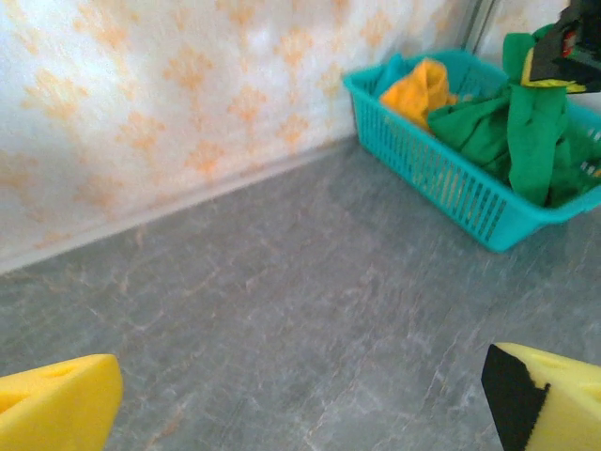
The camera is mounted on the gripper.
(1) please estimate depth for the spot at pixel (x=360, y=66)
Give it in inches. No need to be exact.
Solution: Estimated at 22 in.
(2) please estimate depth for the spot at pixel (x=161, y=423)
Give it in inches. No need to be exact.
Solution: 12 in from the camera.
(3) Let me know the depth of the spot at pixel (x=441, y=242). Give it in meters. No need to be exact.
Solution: 0.47 m from the camera.
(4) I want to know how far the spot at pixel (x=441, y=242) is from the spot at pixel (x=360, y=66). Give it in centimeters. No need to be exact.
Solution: About 29 cm, straight-line.
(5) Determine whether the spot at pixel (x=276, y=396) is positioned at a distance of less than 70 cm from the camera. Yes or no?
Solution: Yes
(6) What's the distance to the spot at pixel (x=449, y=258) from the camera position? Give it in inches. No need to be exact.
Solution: Approximately 18 in.
